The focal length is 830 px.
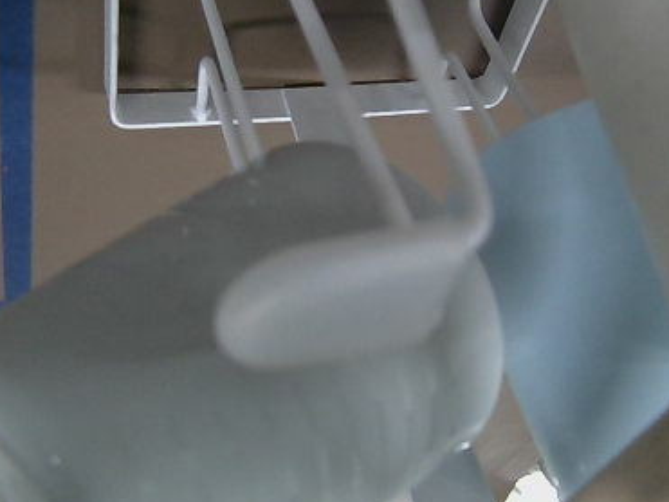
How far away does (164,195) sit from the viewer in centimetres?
30.1

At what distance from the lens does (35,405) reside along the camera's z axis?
0.107 meters

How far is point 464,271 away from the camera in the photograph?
0.146 meters

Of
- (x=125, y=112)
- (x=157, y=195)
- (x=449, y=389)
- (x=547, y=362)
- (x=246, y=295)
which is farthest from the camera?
(x=157, y=195)

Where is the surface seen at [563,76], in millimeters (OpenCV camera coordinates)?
(83, -63, 304)

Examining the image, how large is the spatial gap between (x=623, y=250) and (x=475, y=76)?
13.4 cm

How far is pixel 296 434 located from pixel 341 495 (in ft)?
0.052

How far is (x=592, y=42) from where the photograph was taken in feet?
0.496

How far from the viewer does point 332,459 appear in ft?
0.415

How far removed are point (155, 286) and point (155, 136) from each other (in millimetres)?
162

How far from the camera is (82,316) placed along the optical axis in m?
0.118

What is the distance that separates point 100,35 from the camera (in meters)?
0.238

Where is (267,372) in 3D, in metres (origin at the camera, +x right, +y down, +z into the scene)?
(-0.010, 0.018, 0.120)

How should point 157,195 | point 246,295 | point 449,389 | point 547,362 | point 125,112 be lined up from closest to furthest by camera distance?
point 246,295, point 449,389, point 547,362, point 125,112, point 157,195

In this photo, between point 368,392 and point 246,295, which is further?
point 368,392

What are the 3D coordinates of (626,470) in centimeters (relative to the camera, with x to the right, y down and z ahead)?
(4.3, 3.2, 12.2)

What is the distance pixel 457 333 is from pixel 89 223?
0.642ft

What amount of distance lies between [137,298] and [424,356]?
4.8cm

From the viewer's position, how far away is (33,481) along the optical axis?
0.344ft

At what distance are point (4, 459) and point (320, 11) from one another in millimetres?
180

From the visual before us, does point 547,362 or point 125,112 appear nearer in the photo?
point 547,362

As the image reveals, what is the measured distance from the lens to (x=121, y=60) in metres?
0.246

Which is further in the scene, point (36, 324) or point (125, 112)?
point (125, 112)
